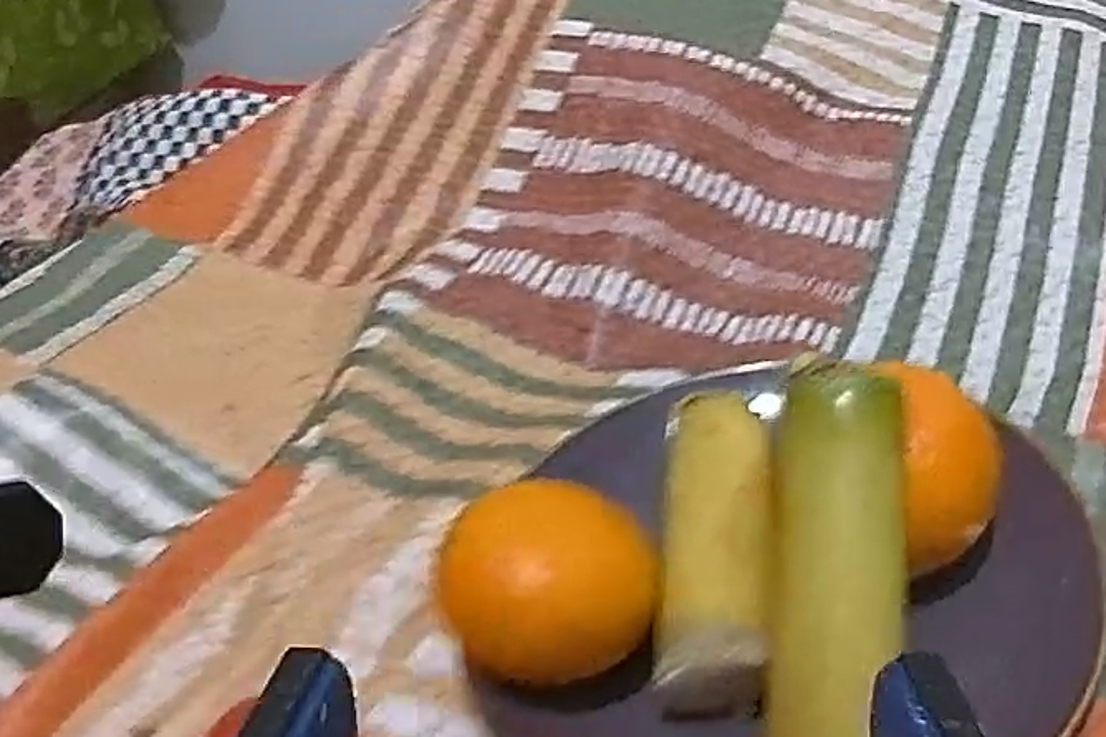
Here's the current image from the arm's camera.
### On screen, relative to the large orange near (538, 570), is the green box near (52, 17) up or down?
Up

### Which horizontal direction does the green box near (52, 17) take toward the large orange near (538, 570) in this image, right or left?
Right

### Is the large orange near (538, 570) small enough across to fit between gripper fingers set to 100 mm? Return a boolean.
True

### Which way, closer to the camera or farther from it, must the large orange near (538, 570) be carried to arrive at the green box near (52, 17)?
Farther

